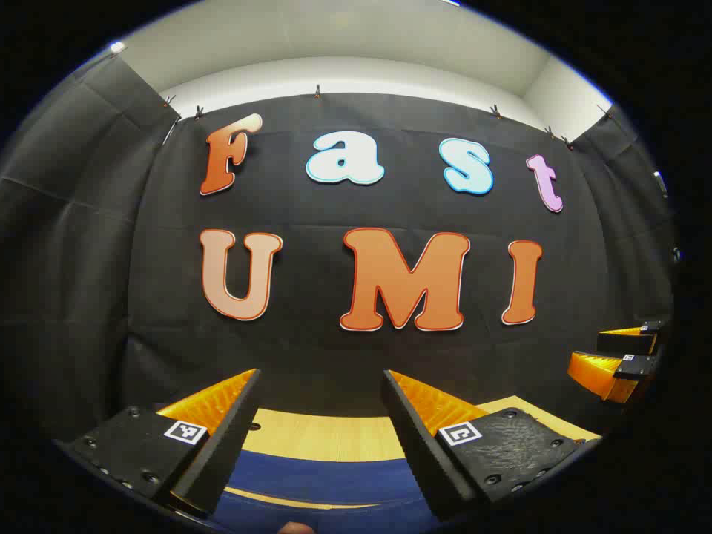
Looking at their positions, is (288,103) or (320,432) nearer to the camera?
(320,432)

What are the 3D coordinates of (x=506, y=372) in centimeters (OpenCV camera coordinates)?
(61.9, 45.9, 71.2)

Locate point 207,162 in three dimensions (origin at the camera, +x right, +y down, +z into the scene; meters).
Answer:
(-0.590, -0.498, 0.744)

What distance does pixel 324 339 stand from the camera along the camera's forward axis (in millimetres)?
761

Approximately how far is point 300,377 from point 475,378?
0.649 metres

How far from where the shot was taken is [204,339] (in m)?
0.711

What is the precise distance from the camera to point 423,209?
76.1cm

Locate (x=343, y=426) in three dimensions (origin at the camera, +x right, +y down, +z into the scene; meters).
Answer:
(-0.020, 0.652, 0.678)

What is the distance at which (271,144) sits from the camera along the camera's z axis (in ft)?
2.524

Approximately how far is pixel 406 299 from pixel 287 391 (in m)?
0.575

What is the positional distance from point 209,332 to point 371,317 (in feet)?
1.937

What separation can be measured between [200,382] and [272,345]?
0.393 metres

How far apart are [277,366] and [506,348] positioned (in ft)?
2.814

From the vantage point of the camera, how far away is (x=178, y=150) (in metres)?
0.719

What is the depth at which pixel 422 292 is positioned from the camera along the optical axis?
73.4 cm

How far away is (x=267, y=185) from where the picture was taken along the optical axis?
29.86 inches

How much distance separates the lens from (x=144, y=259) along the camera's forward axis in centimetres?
67.8

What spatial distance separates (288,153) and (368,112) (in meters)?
0.409

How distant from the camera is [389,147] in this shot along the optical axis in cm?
78.0
